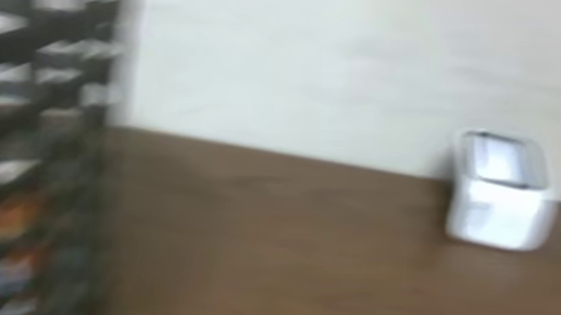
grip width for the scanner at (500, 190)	0.10 m.
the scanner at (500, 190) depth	0.48 m.
